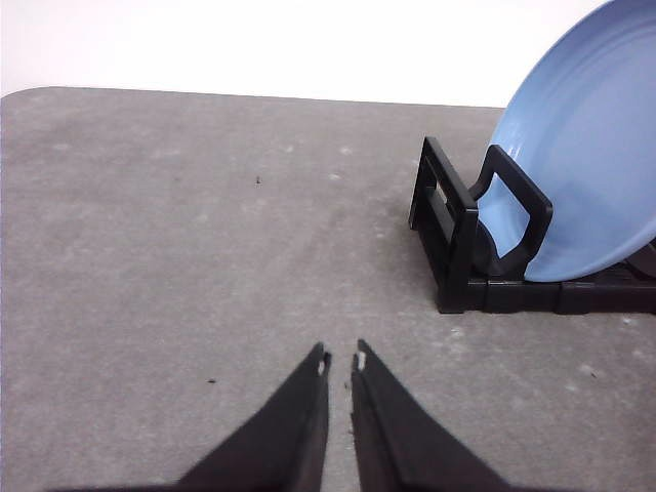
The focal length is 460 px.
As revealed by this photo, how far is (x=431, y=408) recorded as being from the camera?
0.248 m

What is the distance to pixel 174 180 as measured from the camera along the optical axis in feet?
1.476

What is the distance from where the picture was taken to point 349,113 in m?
0.658

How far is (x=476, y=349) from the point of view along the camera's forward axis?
28.8 cm

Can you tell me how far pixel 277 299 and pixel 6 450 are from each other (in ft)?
0.526

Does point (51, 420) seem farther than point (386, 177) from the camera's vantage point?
No

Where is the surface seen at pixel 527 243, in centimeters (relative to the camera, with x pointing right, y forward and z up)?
(12.1, 30.4, 0.1)

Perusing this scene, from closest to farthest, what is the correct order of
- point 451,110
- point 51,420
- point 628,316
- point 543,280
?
point 51,420, point 543,280, point 628,316, point 451,110

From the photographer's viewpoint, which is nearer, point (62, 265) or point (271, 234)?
point (62, 265)

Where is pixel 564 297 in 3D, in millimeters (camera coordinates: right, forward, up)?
(148, 311, -35)

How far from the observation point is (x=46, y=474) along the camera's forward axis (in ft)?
0.672

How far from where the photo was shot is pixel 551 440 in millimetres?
237

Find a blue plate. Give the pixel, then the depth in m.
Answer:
(588, 174), 0.324 m

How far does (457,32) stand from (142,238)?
0.526 metres

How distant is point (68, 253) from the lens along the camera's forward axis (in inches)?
13.44

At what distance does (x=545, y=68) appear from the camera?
0.373 meters

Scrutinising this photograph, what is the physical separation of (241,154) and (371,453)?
463 mm

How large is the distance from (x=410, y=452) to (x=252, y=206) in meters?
0.361
